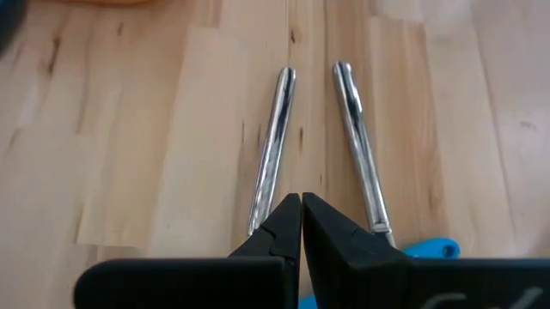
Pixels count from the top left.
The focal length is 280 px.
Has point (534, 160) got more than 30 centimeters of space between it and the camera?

no

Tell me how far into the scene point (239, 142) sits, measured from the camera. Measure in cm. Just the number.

17.1

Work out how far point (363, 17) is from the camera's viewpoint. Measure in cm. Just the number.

21.0

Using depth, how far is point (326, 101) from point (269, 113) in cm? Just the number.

4.0

